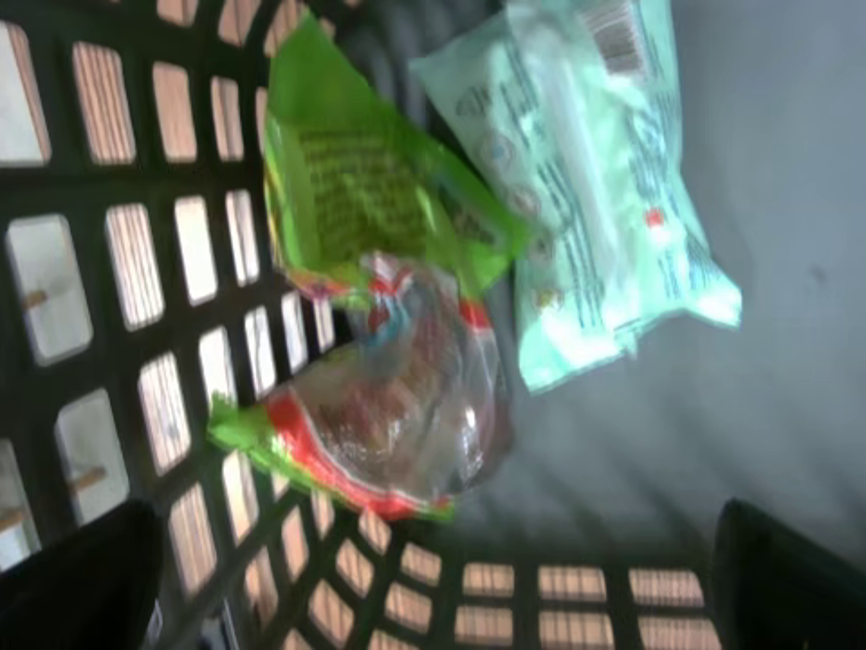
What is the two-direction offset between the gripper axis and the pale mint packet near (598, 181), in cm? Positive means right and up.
5, 3
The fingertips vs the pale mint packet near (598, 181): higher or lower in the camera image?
lower
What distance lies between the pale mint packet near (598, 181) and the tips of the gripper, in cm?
13
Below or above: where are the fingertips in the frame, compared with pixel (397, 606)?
above
